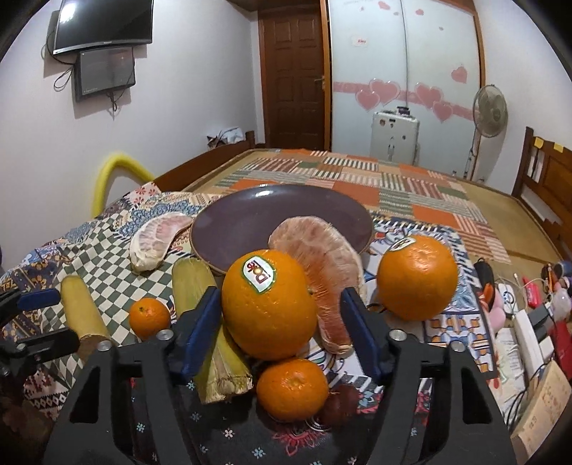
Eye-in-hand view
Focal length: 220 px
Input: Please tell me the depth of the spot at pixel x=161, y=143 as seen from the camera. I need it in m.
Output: 1.333 m
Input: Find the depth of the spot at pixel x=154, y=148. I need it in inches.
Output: 50.3 in
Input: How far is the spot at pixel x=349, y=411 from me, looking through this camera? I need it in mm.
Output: 88 mm
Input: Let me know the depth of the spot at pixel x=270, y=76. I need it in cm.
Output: 223.2 cm
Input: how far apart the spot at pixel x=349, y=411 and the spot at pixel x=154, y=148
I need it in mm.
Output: 1664 mm
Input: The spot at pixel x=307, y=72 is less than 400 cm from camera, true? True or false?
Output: true
